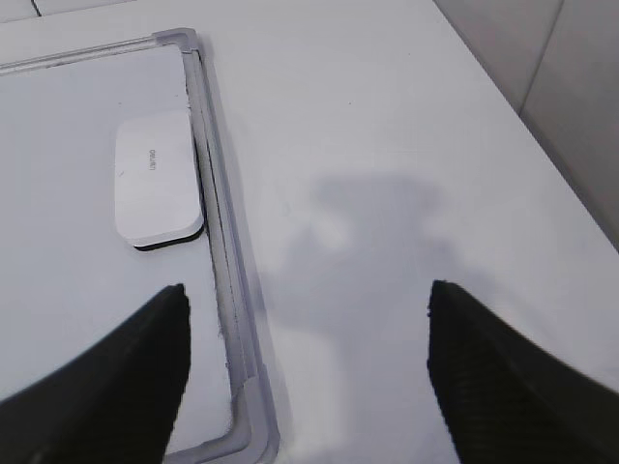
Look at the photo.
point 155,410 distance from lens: 0.097 m
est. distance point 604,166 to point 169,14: 0.487 m
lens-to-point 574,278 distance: 0.334 m
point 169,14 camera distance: 0.560 m
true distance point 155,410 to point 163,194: 0.270 m
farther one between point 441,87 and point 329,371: point 441,87
